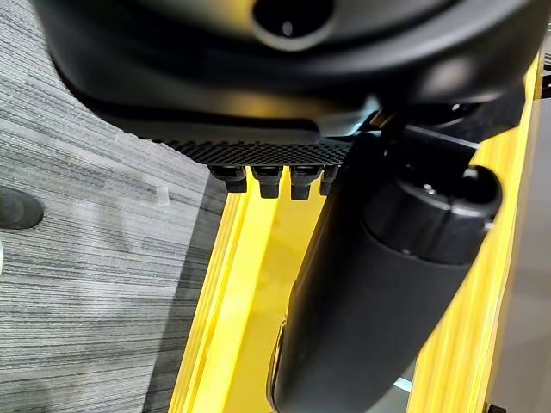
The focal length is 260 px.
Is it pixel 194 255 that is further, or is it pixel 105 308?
pixel 194 255

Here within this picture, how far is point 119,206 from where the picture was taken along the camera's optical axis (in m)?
0.528

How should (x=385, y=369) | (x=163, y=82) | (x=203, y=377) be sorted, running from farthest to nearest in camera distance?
1. (x=203, y=377)
2. (x=385, y=369)
3. (x=163, y=82)

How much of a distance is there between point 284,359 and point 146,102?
8.4 cm

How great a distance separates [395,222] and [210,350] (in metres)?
0.502

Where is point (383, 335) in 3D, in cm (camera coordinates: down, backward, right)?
(3.2, -7.0, 2.6)

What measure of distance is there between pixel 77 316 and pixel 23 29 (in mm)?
510

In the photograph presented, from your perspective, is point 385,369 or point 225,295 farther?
point 225,295

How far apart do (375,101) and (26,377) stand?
27.13 inches

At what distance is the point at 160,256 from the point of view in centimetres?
58.8

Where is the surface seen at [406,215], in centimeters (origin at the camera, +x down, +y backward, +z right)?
(0.0, -5.4, 2.5)

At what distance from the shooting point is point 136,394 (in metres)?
0.572

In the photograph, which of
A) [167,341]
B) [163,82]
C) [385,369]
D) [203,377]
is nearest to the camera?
[163,82]

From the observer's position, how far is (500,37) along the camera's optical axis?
0.041m

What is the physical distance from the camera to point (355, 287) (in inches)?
2.56

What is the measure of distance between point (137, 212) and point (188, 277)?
193 mm

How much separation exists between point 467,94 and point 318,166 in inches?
3.28

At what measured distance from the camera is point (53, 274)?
46.7 cm

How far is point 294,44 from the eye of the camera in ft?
0.148

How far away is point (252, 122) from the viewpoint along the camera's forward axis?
0.206ft

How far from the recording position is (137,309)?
0.563 meters

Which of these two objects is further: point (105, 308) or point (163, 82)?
point (105, 308)

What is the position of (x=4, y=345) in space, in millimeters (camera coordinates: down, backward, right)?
(216, -425, -474)
